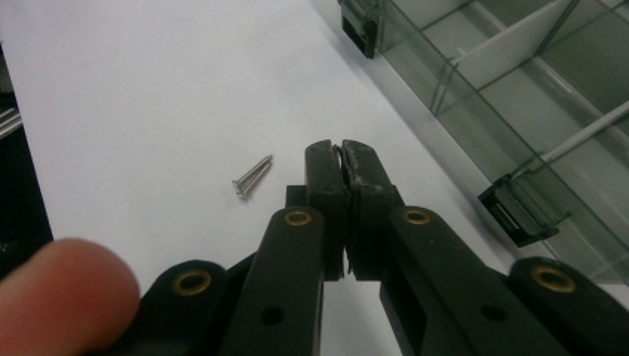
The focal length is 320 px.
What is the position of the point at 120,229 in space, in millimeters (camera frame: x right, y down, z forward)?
(-103, 28, 172)

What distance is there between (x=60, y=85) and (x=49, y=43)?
0.04 metres

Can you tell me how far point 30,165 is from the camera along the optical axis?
0.20 meters

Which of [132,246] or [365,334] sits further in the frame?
[132,246]

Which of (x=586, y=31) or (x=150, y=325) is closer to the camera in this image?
(x=150, y=325)

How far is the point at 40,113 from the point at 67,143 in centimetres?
3.4

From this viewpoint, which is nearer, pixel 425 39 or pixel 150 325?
pixel 150 325

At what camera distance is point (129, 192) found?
0.18 meters

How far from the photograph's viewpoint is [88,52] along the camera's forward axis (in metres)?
0.21

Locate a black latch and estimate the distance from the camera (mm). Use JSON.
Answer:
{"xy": [518, 212], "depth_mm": 122}

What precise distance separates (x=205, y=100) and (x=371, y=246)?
14.7 centimetres

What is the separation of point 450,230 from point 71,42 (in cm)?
26.9

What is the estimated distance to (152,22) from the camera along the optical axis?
21.5 cm

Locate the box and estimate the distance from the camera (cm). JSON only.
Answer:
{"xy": [518, 95], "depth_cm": 16.0}

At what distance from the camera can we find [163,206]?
17.1cm

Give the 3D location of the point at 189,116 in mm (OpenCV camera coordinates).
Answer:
(-72, -35, 186)

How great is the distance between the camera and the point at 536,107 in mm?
157

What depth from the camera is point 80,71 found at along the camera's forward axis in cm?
21.1

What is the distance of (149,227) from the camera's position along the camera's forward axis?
0.17 m

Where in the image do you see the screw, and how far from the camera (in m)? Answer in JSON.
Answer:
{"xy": [252, 178], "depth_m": 0.167}
